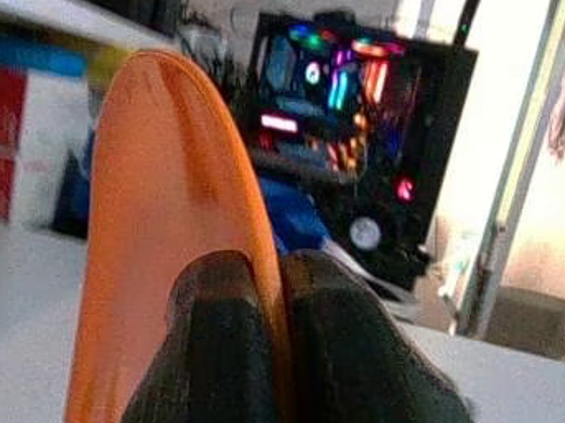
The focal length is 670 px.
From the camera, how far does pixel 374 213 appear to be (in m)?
1.098

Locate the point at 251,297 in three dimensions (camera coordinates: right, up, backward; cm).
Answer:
(-0.4, -1.0, -7.8)

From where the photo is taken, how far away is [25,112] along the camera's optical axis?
2.793 feet

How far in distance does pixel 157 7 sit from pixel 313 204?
1.632 feet

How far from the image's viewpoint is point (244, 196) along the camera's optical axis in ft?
0.319

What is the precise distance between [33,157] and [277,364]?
88.7 cm

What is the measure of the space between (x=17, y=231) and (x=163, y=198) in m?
0.736

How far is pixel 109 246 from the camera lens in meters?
0.198

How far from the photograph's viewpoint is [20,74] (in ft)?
2.763

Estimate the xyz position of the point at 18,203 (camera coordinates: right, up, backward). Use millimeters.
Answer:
(-358, 11, -874)

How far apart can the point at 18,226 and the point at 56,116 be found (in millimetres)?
166

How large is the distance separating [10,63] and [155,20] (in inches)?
15.31

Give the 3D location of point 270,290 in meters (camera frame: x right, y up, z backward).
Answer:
(-0.002, -0.010, -0.083)

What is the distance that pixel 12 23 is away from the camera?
0.945 meters

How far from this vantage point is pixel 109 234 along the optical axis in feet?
0.646

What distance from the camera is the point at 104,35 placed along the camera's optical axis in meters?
0.931

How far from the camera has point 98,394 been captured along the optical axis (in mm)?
212
